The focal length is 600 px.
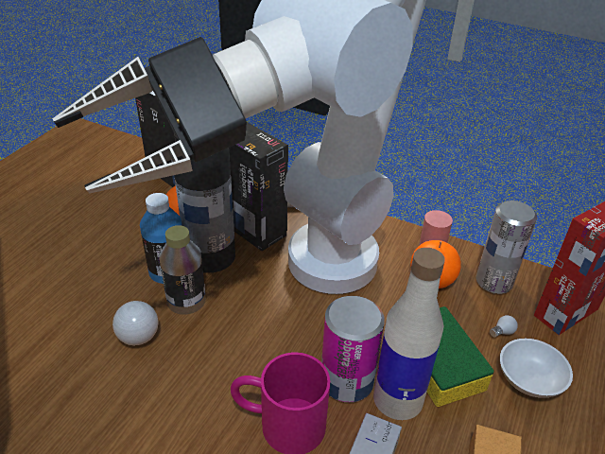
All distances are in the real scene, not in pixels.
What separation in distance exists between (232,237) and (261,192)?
8.2cm

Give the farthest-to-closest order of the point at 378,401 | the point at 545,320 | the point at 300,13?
the point at 545,320, the point at 378,401, the point at 300,13

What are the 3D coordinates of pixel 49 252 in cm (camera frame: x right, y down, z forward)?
(-38.5, 3.8, 91.4)

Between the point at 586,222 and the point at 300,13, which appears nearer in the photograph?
the point at 300,13

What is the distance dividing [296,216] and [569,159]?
6.968 feet

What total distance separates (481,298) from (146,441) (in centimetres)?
49.0

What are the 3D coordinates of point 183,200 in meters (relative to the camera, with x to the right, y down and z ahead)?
(-0.160, -0.035, 0.813)

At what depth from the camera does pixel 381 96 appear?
566 millimetres

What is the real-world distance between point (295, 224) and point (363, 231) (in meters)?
0.191

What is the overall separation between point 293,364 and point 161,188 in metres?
0.487

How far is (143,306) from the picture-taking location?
762mm

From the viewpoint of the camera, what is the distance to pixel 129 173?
520 millimetres

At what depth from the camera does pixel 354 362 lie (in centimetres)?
67.2

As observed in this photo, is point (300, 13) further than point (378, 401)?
No

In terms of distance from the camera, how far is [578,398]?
740 mm

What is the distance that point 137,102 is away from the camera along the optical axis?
99.9cm

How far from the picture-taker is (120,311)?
0.757 m

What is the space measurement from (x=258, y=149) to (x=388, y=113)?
7.61 inches

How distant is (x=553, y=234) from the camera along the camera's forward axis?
7.608 ft

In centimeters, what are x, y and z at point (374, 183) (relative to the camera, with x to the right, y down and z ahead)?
(9.2, -5.6, 77.2)

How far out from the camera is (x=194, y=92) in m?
0.512

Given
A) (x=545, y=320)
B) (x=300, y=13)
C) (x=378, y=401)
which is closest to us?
(x=300, y=13)
